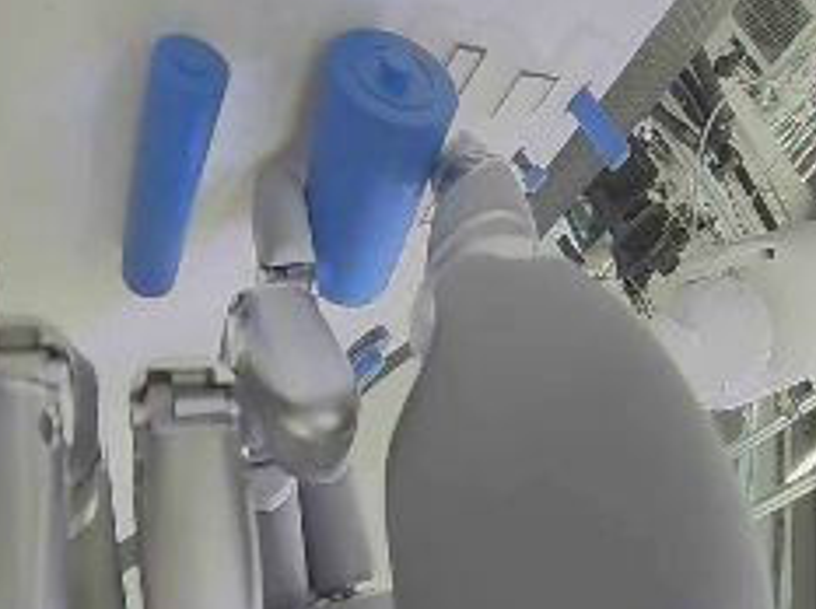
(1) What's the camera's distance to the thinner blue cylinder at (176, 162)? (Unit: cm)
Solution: 7.8 cm
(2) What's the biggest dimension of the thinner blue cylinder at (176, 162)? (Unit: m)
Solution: 0.048 m
